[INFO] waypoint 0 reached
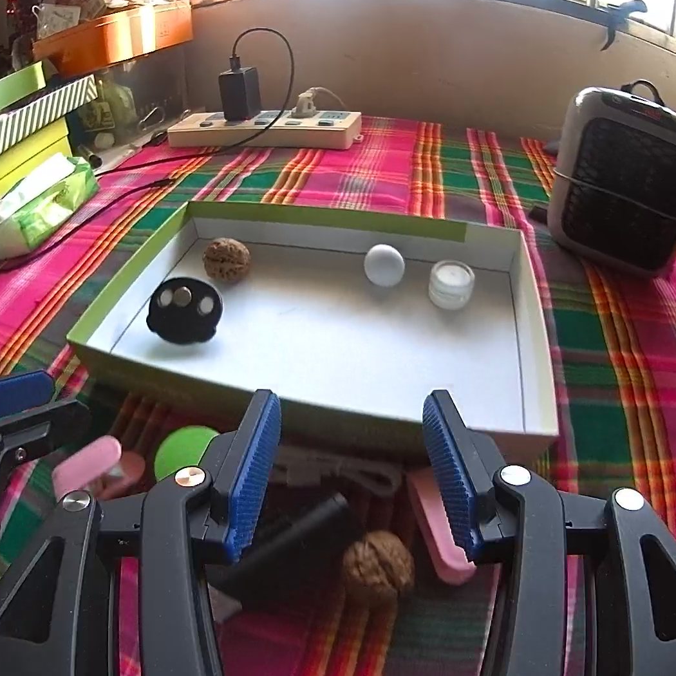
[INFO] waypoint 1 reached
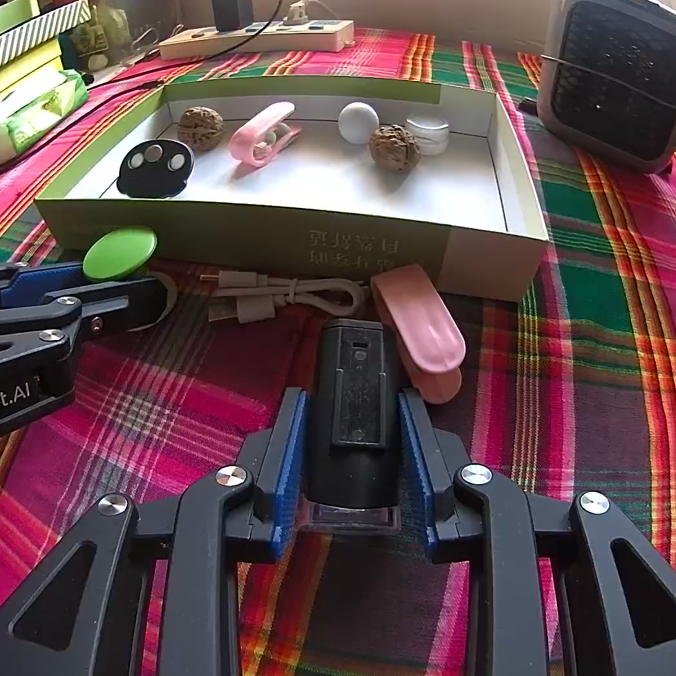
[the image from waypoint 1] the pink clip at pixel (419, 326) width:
20 mm
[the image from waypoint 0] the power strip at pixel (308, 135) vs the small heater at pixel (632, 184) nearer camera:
the small heater
